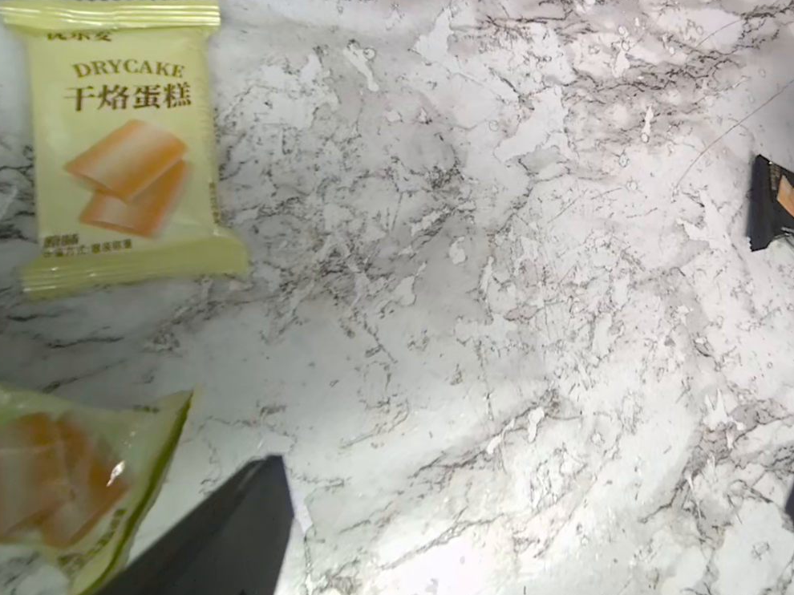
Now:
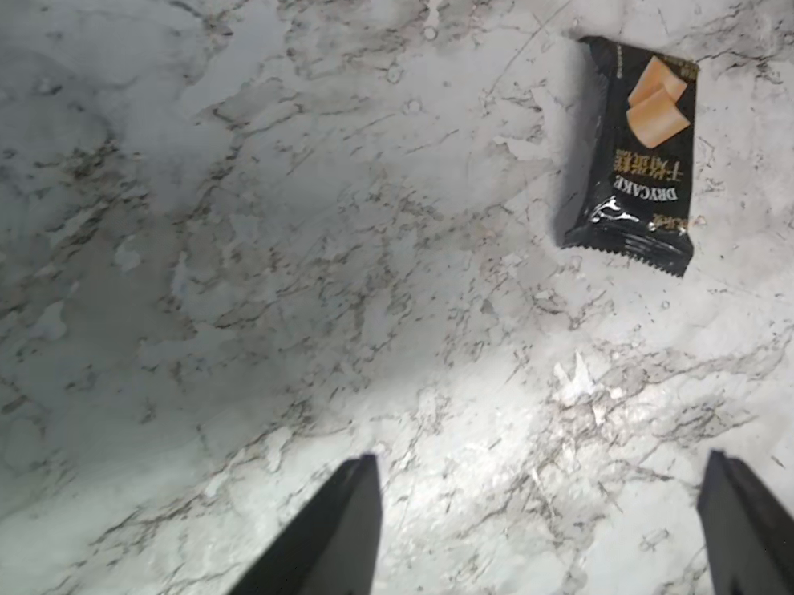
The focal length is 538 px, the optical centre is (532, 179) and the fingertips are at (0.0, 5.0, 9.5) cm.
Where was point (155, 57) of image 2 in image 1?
[488, 113]
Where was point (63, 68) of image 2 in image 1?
[434, 107]
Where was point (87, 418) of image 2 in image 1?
[418, 373]
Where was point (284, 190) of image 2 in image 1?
[554, 226]
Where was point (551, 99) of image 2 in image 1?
[709, 200]
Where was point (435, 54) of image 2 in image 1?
[647, 152]
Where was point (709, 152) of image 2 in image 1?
out of view
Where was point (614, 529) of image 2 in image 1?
[736, 536]
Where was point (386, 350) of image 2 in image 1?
[606, 360]
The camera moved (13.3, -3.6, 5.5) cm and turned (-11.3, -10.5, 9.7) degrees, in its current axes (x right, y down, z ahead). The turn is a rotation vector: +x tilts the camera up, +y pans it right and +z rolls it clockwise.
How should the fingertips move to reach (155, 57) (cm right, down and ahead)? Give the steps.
Match in image 1: (488, 113)
Lens distortion: small
With the camera's turn undone = (488, 113) rotated by (11.3, 10.5, -9.7) degrees = (567, 2)
Disparity in x = 567 − 155 = 412 px
Pixels from centre = 567 − 532 = 35 px
Depth = (focal length × move right − pixels from centre × move ahead) / disparity = (538 × 13.3 − 35 × 5.5) / 412 = (7155.4 − 192.5) / 412 = 6962.9 / 412 = 16.9 cm
Right of the camera ≈ -11.9 cm
Down from the camera ≈ -3.6 cm
Offset = (right, down, depth) − fingertips = (-11.9, -3.6, 16.9) − (0.0, 5.0, 9.5) = (-11.9, -8.6, 7.4) cm
Would the fingertips close on that exact spot? no
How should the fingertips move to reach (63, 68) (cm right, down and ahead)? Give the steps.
Match in image 1: (434, 107)
Lens distortion: small
With the camera's turn undone = (434, 107) rotated by (11.3, 10.5, -9.7) degrees = (511, 7)
Disparity in x = 511 − 63 = 448 px
Pixels from centre = 511 − 532 = -21 px
Depth = (focal length × move right − pixels from centre × move ahead) / disparity = (538 × 13.3 − (-21) × 5.5) / 448 = (7155.4 − (-115.5)) / 448 = 7270.9 / 448 = 16.2 cm
Right of the camera ≈ -14.2 cm
Down from the camera ≈ -3.2 cm
Offset = (right, down, depth) − fingertips = (-14.2, -3.2, 16.2) − (0.0, 5.0, 9.5) = (-14.2, -8.2, 6.7) cm
Would the fingertips close on that exact spot? no
